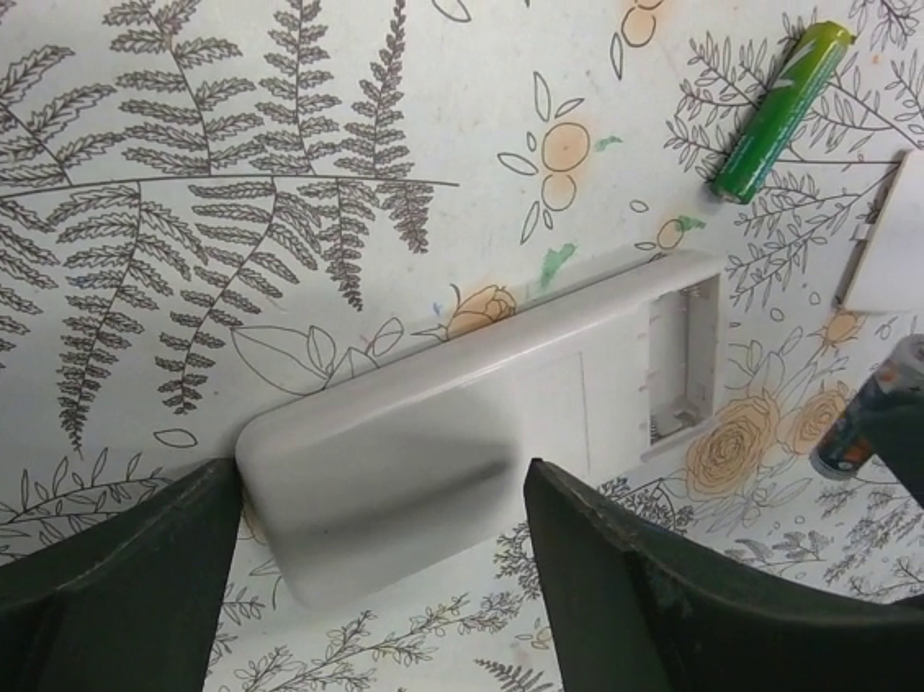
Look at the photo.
The left/right displacement of the battery at pixel x=820, y=49 relative to the tool tip is 0.10 meters right.
Looking down the gripper's axis, the fingertips are behind the battery at pixel x=820, y=49 by 0.08 meters.
